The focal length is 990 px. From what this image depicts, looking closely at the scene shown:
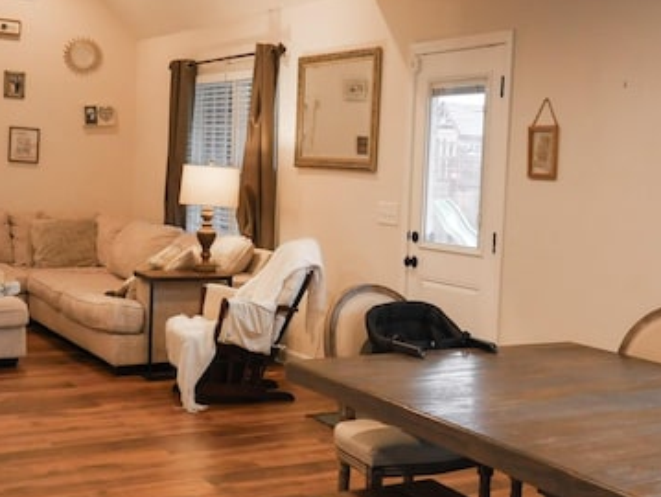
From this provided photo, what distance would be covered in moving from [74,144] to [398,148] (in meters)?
4.16

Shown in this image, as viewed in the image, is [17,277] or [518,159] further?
[17,277]

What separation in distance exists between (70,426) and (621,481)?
3.65 meters

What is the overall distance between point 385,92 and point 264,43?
141 centimetres

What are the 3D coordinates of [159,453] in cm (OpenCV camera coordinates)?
(-78, 94, 462)

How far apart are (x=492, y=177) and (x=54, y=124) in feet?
16.5

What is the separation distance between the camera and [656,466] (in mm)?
2065

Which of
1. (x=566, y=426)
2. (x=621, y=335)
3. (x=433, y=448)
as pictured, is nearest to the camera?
(x=566, y=426)

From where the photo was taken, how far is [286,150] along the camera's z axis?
671 centimetres

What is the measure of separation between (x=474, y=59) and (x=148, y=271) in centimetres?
251

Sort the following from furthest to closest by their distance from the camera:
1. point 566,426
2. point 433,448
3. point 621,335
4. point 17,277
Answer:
point 17,277
point 621,335
point 433,448
point 566,426

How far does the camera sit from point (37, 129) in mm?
8740

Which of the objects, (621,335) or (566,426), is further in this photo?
(621,335)

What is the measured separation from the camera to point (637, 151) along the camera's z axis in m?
4.11

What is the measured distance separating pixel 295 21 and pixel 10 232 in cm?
324

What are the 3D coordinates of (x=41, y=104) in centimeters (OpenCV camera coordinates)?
(-245, -123, 874)

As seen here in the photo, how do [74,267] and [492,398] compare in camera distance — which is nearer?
[492,398]

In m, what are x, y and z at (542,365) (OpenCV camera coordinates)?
(0.68, 0.38, 3.13)

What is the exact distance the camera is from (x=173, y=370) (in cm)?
638

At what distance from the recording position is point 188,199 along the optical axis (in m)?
6.79

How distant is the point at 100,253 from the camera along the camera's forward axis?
8219 mm

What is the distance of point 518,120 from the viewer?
4.79m

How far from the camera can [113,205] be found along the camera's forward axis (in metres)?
9.15
